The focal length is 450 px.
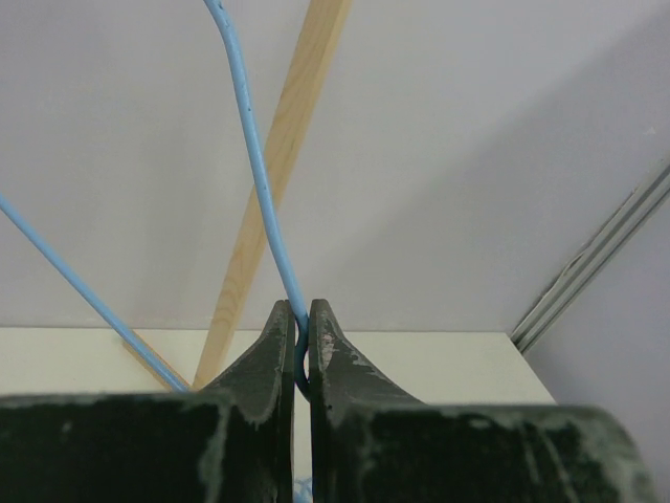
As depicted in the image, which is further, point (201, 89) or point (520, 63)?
point (520, 63)

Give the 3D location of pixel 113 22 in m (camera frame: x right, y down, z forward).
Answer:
(-0.189, -0.196, 0.374)

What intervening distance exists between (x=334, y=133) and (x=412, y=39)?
12.6 cm

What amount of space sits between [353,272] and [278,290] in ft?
0.369

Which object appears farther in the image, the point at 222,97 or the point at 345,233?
the point at 345,233

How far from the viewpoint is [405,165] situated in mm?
573

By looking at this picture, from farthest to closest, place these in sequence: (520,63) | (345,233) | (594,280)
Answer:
(594,280) > (345,233) > (520,63)

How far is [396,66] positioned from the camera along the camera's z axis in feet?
1.590

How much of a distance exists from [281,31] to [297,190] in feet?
0.597

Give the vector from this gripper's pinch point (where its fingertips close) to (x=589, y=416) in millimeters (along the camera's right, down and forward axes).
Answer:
(29, -7, -115)

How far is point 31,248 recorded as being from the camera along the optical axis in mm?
484

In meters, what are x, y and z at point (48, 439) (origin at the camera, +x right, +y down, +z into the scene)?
(-0.020, 0.013, 0.030)

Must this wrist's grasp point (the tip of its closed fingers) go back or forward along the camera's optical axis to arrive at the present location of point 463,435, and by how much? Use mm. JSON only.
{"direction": "back", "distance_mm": 117}

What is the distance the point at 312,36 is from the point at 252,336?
47.2cm

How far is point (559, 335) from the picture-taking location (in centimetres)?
86.2

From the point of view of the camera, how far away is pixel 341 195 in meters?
0.573

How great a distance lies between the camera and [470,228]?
68.8 cm

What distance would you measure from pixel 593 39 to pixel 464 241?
0.986 ft

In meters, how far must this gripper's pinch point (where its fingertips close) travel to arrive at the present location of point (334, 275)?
0.511

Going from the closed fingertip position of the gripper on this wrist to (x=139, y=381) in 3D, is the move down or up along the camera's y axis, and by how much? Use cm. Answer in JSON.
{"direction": "down", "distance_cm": 14.3}

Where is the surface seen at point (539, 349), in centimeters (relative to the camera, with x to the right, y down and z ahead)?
(39.6, 19.0, 89.8)

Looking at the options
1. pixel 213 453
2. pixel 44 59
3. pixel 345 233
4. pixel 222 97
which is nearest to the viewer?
pixel 213 453

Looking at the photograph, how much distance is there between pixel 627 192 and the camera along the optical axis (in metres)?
0.748

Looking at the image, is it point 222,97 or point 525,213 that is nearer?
point 222,97

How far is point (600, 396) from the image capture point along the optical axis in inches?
30.96

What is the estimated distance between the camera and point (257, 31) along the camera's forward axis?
0.415m

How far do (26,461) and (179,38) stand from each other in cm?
44.0
